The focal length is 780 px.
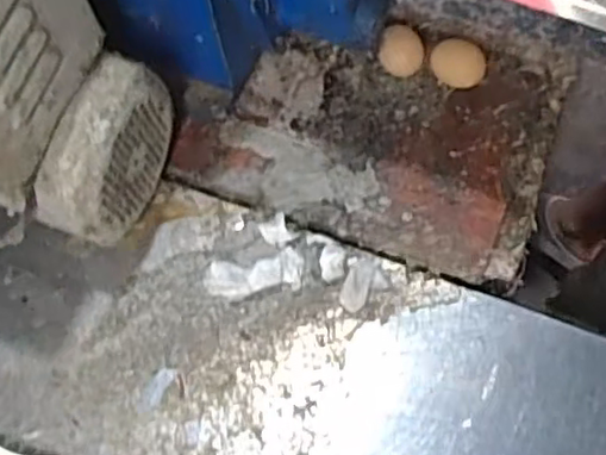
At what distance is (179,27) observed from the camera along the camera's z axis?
0.63m

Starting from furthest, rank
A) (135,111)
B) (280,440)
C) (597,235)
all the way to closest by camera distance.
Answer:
1. (597,235)
2. (280,440)
3. (135,111)

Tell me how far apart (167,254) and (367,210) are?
0.18 m

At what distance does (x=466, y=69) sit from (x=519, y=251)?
0.17m

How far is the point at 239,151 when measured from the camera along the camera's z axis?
708 millimetres

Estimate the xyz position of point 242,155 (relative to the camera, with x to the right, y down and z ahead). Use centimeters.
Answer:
(-5.4, -6.5, 70.6)

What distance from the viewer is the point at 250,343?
0.67 meters

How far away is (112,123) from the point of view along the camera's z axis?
0.56 meters

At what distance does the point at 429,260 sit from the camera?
2.168ft

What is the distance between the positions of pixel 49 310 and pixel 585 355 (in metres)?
0.46

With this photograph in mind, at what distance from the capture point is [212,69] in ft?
2.21

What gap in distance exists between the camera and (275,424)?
64.1 cm

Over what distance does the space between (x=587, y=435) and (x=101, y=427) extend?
39.9cm

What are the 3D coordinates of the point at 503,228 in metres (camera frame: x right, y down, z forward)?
(0.175, 0.001, 0.675)

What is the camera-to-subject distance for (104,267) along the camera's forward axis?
0.69 metres

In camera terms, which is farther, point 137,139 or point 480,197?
point 480,197

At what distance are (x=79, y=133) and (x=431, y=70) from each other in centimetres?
32.9

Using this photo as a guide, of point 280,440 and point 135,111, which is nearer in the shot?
point 135,111

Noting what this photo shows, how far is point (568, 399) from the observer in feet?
2.11

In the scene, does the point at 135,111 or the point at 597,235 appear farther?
the point at 597,235

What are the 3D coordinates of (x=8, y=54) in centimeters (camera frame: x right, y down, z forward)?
(-17.1, -10.1, 46.4)

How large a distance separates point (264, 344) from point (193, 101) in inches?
9.02

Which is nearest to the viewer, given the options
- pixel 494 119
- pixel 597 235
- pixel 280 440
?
pixel 280 440
